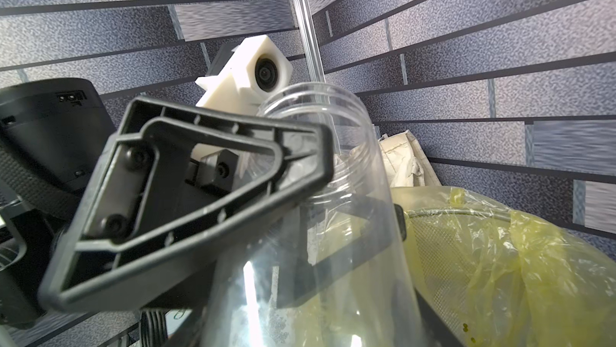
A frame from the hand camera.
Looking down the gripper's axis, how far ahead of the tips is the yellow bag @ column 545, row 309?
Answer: It's 9 centimeters.
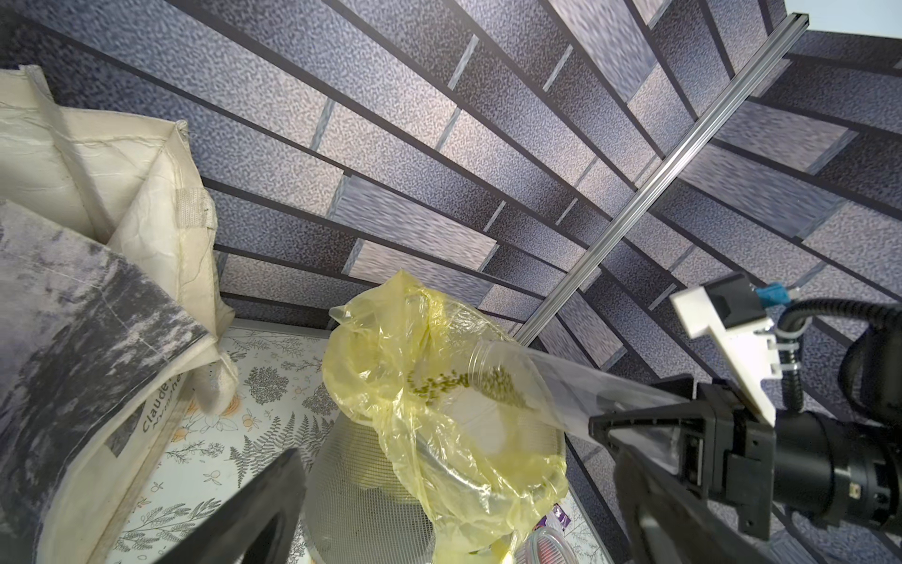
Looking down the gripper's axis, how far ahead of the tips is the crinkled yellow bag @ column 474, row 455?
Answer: It's 10 centimeters.
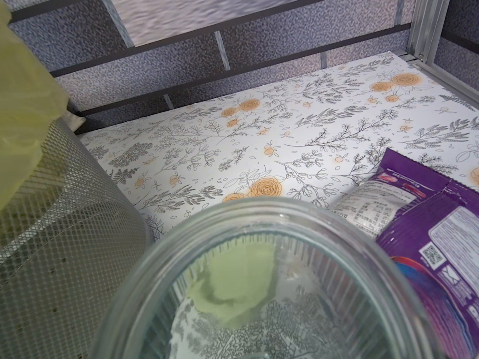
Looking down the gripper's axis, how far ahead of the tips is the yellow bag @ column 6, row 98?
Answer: It's 5 centimeters.
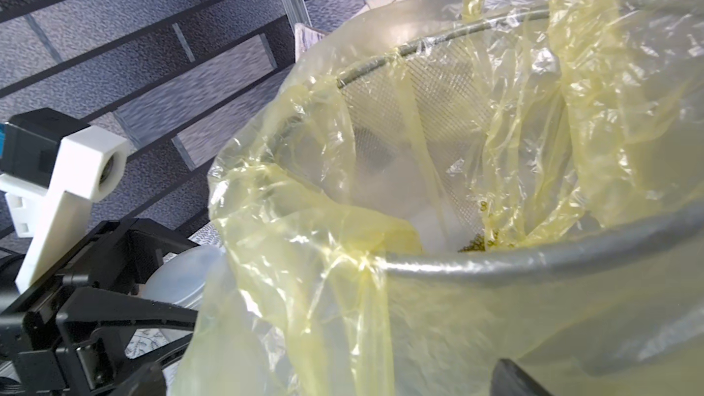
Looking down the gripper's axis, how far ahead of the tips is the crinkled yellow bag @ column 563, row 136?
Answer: It's 16 centimeters.
